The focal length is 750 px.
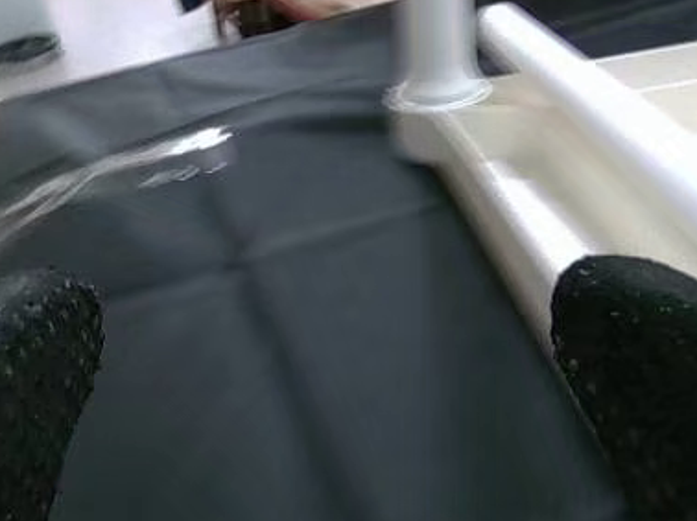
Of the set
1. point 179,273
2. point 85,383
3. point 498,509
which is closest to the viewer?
point 85,383

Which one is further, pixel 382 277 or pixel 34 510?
pixel 382 277

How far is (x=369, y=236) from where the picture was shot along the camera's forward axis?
1.271 ft

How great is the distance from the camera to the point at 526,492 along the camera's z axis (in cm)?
25.6

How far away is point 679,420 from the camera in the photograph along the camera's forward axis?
79mm

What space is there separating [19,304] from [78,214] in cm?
37.3

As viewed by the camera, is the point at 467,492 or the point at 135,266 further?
the point at 135,266

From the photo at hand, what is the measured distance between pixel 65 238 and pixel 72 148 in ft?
0.412

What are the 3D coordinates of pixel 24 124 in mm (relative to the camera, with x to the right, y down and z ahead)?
(-251, -106, 560)

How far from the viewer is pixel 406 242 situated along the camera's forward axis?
380mm

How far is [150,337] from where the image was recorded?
0.333 metres

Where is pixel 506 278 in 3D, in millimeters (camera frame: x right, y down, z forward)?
(71, 8, 348)

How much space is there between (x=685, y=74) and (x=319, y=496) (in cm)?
34.9

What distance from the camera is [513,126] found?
440 mm

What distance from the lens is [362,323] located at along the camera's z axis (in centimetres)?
33.1

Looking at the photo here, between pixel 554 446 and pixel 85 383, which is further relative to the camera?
pixel 554 446

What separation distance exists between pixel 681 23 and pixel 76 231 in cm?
48.0

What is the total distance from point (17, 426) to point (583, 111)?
351mm

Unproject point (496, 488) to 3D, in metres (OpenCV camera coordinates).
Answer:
(0.049, 0.075, 0.258)

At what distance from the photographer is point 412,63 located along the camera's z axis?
18.36 inches

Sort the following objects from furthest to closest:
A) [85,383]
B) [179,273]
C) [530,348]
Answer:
[179,273], [530,348], [85,383]

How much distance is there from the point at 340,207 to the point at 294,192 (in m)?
0.033

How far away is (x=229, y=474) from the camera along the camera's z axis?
0.269 meters
